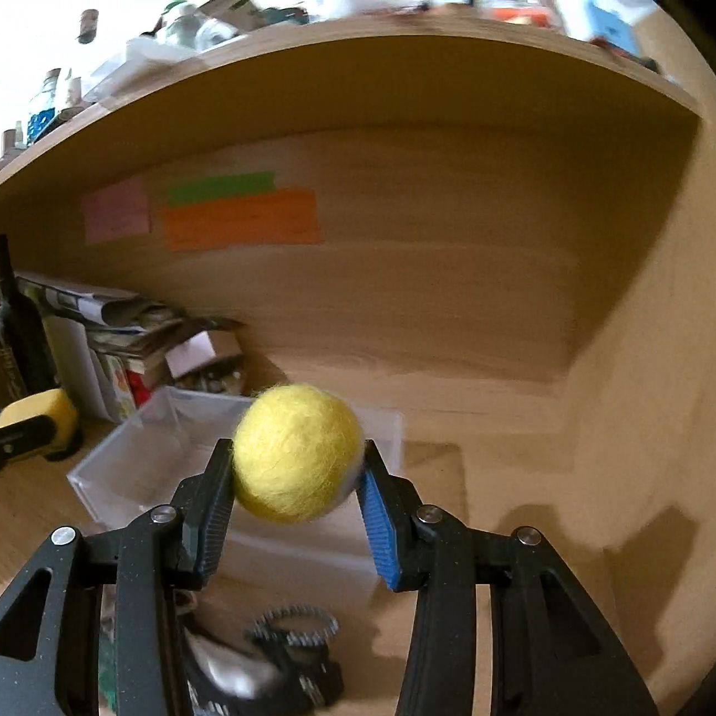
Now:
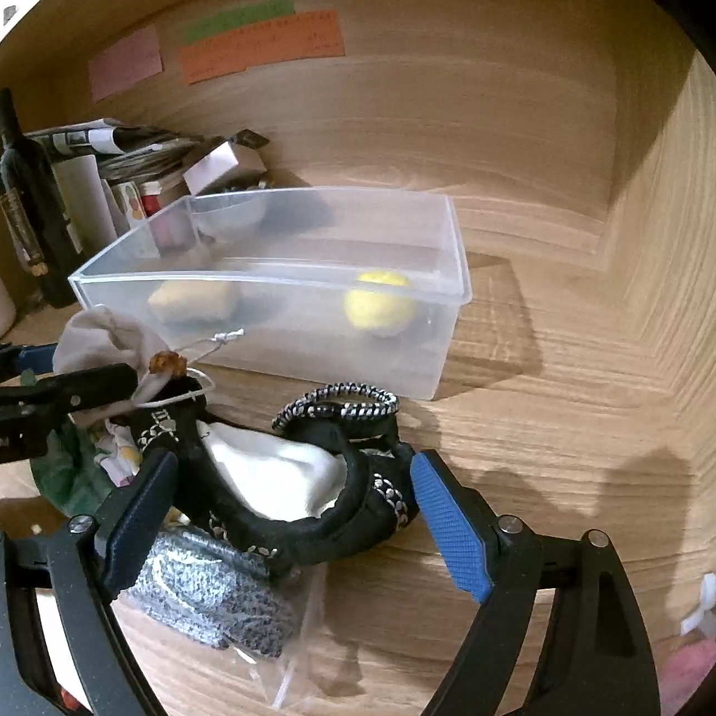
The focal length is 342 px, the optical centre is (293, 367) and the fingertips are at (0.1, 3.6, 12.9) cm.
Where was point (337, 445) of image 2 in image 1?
[282, 661]
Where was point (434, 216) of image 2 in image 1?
[385, 435]
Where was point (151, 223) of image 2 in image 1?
[137, 419]
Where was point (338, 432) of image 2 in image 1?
[283, 652]
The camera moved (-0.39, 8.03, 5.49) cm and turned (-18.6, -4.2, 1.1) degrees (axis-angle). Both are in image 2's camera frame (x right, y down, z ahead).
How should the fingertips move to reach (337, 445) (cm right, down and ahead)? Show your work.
Same point in image 1: (282, 661)
Lens distortion: too large to triangulate
Estimated depth ~ 13.4 cm
Right of the camera = (x - centre x) * depth / focal length = (337 - 293) * 13.4 / 342 = 1.7 cm
Down from the camera = (y - centre y) * depth / focal length = (445 - 367) * 13.4 / 342 = 3.1 cm
From the fingertips = (right, down, depth) - fingertips = (1.7, 3.1, 13.4) - (0.1, 3.6, 12.9) = (1.6, -0.5, 0.5) cm
Would the fingertips close on that exact spot? maybe
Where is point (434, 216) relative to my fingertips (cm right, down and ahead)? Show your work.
Same point in image 1: (385, 435)
Lens distortion: too large to triangulate
Estimated depth ~ 24.3 cm
Right of the camera ~ 11.5 cm
Down from the camera ~ -12.3 cm
From the fingertips = (right, down, depth) - fingertips = (11.5, -12.3, 24.3) - (0.1, 3.6, 12.9) = (11.4, -15.9, 11.4) cm
Would the fingertips close on that exact spot? no
